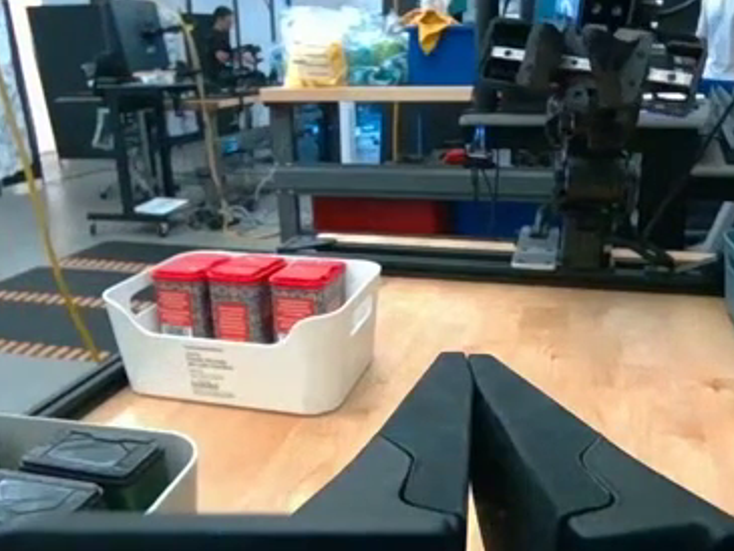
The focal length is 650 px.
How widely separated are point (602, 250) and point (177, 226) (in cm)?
399.8

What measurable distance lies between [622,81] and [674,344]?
0.794ft

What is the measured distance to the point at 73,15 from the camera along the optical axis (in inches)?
199.47

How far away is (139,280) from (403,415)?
50.9 centimetres

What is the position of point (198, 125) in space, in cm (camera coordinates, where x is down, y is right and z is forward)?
(-113.0, -126.6, 499.3)

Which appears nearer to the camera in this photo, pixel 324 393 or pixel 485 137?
pixel 324 393

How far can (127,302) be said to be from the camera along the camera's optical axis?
1.769 feet

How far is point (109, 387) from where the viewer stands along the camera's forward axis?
0.527 m

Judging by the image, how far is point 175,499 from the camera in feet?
0.909

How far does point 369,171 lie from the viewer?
2617 millimetres

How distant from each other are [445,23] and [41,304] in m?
2.272

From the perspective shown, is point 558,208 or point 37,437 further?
point 558,208

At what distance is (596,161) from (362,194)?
1.968 meters

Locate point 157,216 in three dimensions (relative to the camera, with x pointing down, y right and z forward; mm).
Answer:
(-389, -1362, 4347)

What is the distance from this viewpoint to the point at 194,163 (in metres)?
4.980

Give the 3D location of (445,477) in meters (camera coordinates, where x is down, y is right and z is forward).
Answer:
(0.020, 0.008, 0.065)

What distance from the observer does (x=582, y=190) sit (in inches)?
27.67

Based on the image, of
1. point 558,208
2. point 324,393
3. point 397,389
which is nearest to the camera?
point 324,393

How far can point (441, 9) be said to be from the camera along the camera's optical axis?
2.707 metres

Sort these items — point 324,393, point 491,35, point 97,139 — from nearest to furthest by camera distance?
point 324,393, point 491,35, point 97,139

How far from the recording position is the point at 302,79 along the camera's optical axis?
8.400 ft

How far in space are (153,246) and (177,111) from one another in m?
1.085

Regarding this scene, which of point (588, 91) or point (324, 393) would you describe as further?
point (588, 91)
